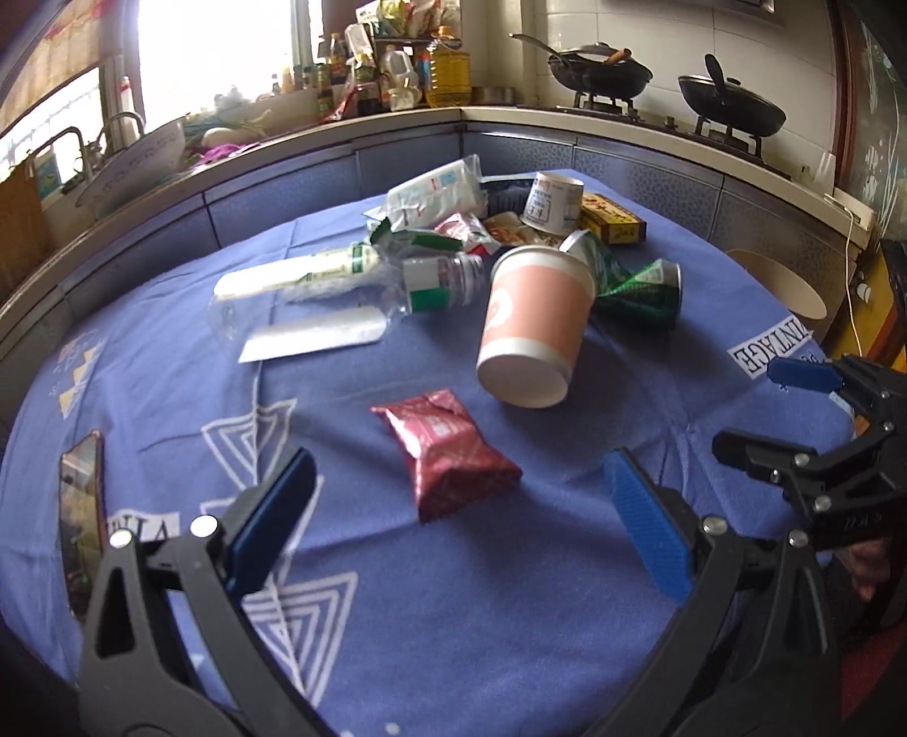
farther target (the crushed green can at (635,289), the pink paper cup at (536,326)) ... The crushed green can
breadth of the pink paper cup at (536,326) ... 5.8 centimetres
approx. length of the pink paper cup at (536,326) ... 10.1 centimetres
distance from the crushed green can at (635,289) to the red foil snack packet at (448,448) ... 17.2 centimetres
the table at (454,624) depth value ... 13.0 centimetres
